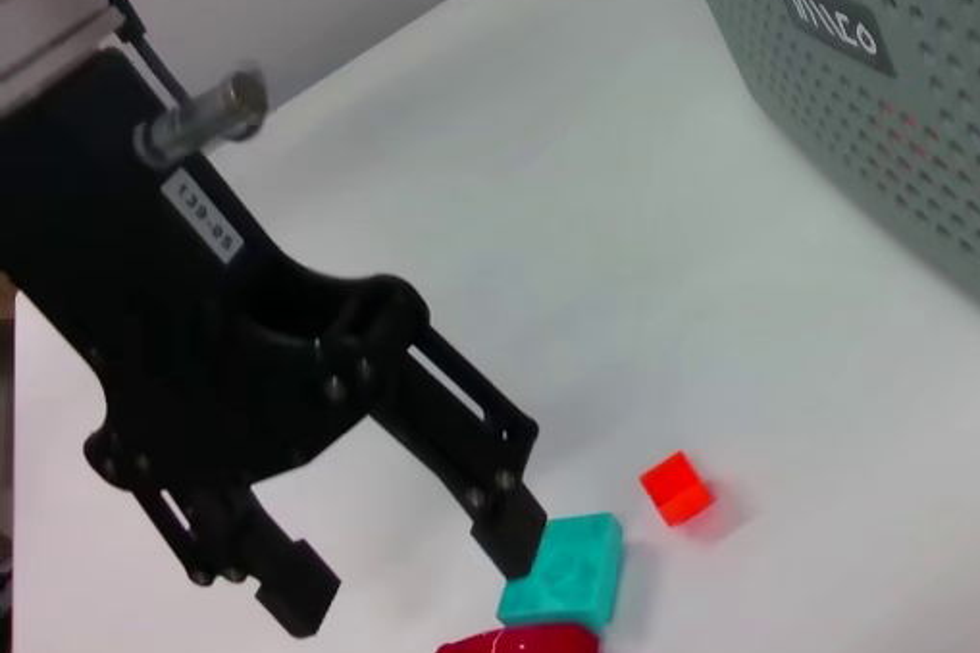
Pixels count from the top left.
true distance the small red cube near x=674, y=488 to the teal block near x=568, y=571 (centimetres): 4
